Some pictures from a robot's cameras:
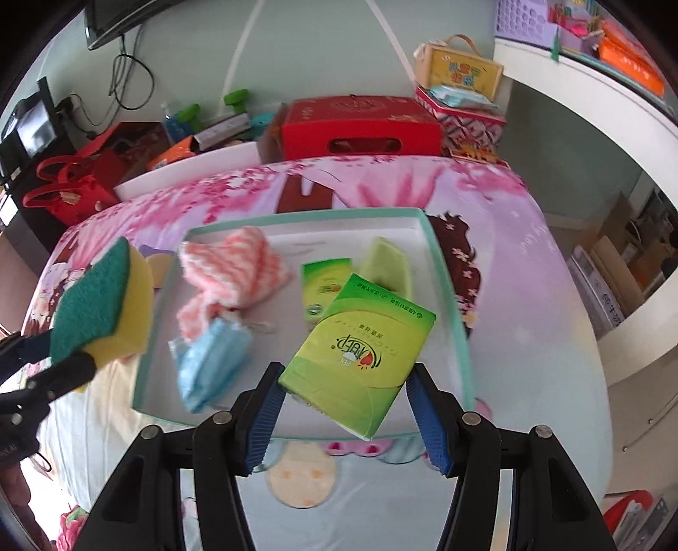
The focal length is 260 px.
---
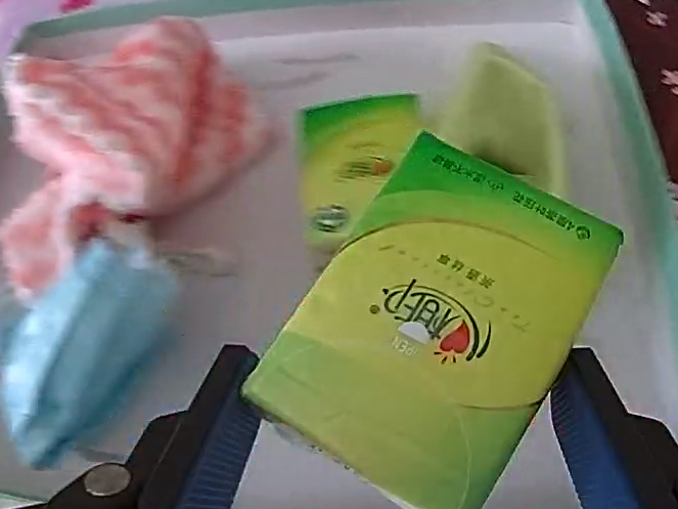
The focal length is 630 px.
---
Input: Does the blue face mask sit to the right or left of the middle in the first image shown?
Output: left
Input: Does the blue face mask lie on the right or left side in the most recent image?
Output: left
